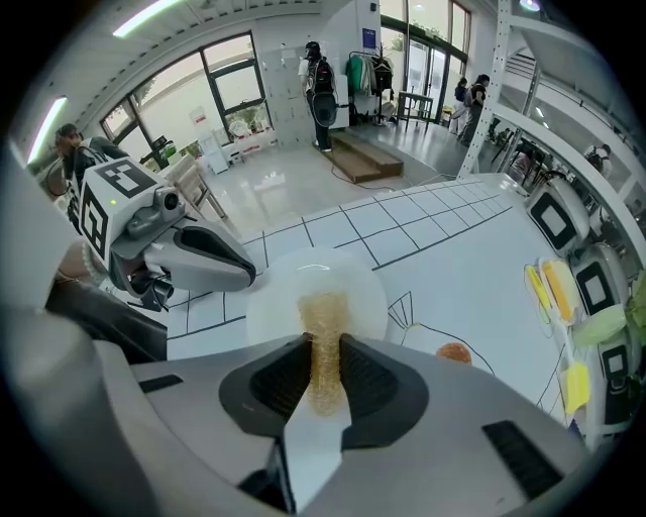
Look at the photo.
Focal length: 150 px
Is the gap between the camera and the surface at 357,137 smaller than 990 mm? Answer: no
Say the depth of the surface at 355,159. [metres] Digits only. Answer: 1.830
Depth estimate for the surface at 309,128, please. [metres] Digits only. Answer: 2.326
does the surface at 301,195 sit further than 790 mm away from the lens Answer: yes
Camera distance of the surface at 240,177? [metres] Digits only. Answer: 2.128
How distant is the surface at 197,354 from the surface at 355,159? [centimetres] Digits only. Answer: 232.9
